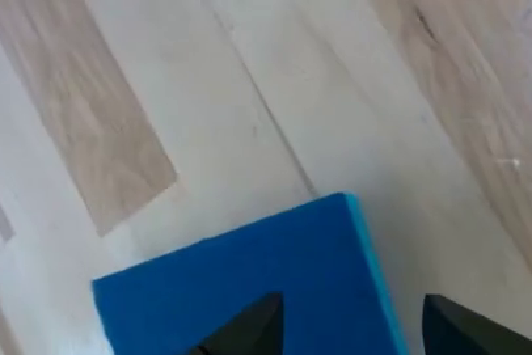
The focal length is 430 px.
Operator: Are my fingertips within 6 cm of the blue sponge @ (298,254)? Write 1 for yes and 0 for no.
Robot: 1
